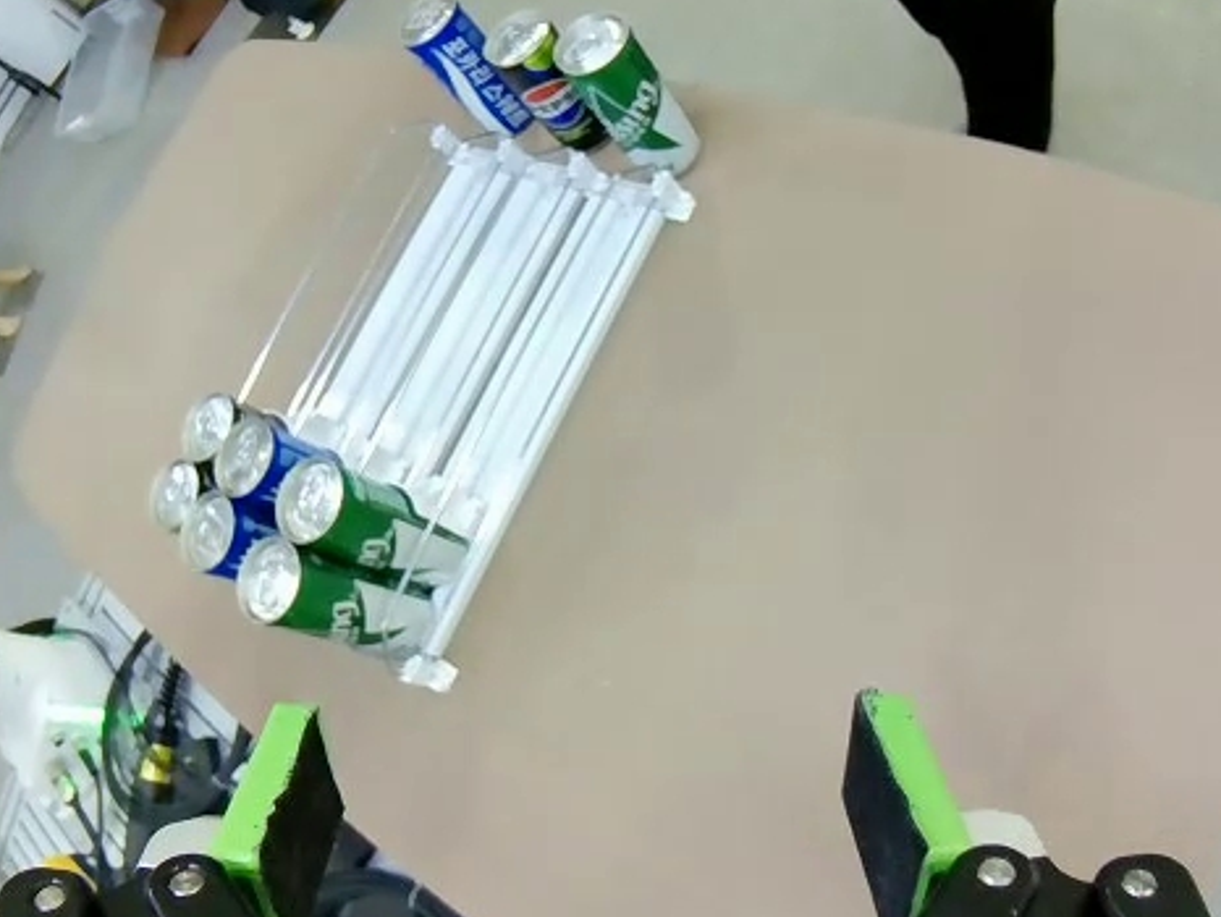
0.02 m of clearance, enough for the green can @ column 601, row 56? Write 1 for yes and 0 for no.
0
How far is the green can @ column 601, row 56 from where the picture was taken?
0.567 m.
